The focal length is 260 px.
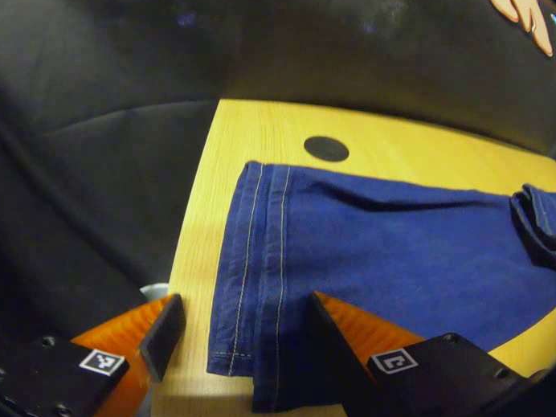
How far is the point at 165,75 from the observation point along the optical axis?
0.928 ft

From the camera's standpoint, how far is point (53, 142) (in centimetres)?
28.1

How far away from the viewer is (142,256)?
1.799 ft

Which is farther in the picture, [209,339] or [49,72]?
[49,72]

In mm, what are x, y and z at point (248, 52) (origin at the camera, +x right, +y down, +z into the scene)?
(-33, -234, 282)

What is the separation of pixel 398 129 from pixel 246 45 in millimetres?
268

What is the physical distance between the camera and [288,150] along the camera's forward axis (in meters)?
0.287

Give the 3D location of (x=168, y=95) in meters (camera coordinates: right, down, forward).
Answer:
(-0.154, -0.185, 0.311)

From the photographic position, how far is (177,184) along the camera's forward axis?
44.7 cm

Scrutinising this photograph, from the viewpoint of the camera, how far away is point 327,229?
20.2 centimetres

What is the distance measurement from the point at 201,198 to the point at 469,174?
37.2 centimetres

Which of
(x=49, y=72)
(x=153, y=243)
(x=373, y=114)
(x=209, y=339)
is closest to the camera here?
(x=209, y=339)

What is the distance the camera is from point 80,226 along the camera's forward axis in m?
0.413

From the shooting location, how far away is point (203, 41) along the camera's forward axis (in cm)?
25.5

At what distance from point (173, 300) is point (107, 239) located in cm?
45.9

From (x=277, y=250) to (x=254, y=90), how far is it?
11.01 inches

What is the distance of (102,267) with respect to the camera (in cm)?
47.8

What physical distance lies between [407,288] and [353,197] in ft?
0.327

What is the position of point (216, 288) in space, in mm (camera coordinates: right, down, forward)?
(-40, 62, 161)

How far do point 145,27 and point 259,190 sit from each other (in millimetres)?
282

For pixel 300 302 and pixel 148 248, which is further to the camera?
pixel 148 248

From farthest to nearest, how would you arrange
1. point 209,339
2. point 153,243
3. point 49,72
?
point 153,243 > point 49,72 > point 209,339

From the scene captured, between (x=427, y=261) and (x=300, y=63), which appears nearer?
(x=427, y=261)
